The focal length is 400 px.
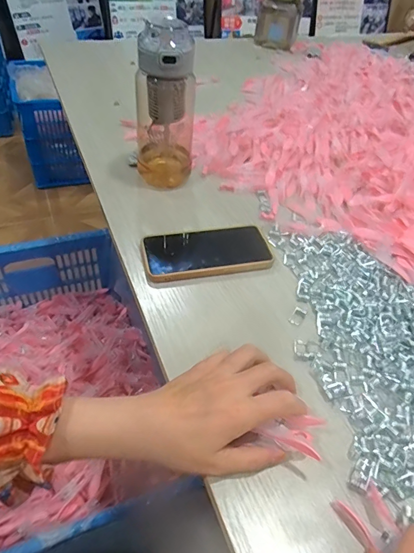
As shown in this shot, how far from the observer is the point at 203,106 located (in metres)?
0.781

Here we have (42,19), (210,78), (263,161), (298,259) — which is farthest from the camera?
(42,19)

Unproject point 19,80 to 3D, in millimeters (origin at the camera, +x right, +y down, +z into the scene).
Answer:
(-729, -758, 1555)

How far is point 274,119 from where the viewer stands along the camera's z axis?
74.0cm

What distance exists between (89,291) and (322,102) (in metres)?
0.761

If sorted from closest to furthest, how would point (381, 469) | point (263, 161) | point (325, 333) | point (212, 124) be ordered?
1. point (381, 469)
2. point (325, 333)
3. point (263, 161)
4. point (212, 124)

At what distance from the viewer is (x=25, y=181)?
69.70 inches

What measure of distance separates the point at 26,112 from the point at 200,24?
1278 mm

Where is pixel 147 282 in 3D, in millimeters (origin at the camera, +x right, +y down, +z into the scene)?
(-69, 7, 460)

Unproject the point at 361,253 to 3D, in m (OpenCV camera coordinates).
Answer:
(0.200, -0.030, 0.520)

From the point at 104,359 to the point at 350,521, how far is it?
0.570 meters

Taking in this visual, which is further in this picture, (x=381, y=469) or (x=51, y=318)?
(x=51, y=318)

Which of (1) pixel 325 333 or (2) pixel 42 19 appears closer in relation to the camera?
(1) pixel 325 333

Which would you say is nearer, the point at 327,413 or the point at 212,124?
the point at 327,413

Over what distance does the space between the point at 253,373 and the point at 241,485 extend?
8.9cm

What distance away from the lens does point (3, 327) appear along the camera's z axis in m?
0.992

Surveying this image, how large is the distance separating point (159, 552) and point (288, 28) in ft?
3.907

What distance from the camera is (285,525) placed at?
1.012 ft

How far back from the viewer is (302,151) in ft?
2.224

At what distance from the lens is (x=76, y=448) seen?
30.0 centimetres

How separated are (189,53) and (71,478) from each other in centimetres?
64.1

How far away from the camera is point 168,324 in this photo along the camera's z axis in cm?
43.0

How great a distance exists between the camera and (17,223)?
1.594 m
